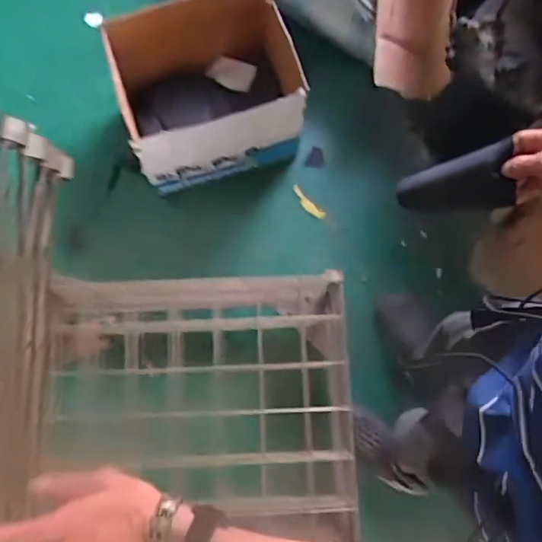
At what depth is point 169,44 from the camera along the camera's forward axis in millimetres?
1429

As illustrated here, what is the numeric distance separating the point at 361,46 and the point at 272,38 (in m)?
0.27

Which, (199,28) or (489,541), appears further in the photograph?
(199,28)

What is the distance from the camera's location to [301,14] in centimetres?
153.1

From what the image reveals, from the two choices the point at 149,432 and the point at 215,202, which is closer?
the point at 149,432

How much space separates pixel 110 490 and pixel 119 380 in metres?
0.81

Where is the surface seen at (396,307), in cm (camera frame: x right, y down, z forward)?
(32.7, 9.6, 137.3)

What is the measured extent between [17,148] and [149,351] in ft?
3.37

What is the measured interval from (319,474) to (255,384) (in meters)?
0.27

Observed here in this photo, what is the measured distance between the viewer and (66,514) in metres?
0.43

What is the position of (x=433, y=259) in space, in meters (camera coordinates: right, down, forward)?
(0.464, -0.032, 1.513)

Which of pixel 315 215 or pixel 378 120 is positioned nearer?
pixel 315 215

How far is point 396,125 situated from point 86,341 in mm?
1170

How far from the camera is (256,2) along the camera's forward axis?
1410mm

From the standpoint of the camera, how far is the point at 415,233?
60.63 inches

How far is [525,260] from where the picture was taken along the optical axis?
1449mm

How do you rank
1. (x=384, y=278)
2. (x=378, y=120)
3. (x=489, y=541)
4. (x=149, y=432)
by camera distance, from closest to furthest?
(x=489, y=541) < (x=149, y=432) < (x=384, y=278) < (x=378, y=120)

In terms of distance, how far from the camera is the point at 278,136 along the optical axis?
4.689 feet

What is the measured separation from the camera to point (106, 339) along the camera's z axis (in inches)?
56.46

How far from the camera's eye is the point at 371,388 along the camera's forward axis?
1380mm

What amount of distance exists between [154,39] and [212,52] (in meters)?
0.18

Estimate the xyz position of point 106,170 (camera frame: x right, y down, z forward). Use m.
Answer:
(-0.484, -0.295, 1.561)

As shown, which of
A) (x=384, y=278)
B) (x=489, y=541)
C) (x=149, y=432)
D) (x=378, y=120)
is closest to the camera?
(x=489, y=541)
